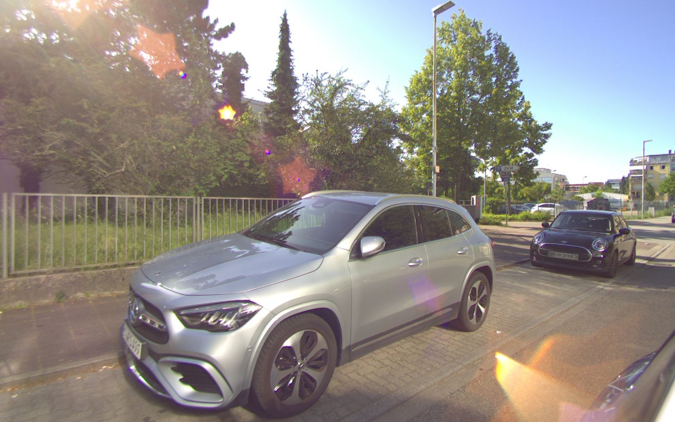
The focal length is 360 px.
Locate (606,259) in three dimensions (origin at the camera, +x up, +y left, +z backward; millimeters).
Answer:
(-1015, -5897, -8049)

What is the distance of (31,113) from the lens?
23.3ft

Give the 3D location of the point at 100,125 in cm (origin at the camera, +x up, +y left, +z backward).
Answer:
(181, 522, -782)

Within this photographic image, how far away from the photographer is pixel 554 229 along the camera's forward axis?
29.4 ft

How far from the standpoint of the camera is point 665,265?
383 inches

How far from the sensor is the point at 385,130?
40.7 ft

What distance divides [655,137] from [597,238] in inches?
1315

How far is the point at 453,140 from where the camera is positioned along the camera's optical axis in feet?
79.0

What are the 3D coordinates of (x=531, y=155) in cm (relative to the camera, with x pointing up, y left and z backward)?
(415, -1509, -2833)

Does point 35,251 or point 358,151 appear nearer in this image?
point 35,251

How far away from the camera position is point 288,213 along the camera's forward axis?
426 cm

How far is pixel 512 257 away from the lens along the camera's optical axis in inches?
388

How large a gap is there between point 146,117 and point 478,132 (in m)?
19.3

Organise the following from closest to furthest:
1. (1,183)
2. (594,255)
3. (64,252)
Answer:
1. (64,252)
2. (594,255)
3. (1,183)

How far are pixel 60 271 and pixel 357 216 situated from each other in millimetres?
4357

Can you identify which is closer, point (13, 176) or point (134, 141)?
point (134, 141)

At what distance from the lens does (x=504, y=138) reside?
2157 cm

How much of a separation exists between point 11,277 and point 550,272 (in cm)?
970

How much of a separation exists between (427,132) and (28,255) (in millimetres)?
22571

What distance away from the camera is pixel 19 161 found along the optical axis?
22.9ft

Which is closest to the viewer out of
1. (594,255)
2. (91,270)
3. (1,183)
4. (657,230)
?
(91,270)

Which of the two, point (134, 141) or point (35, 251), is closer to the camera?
point (35, 251)

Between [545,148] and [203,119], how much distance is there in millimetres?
29829
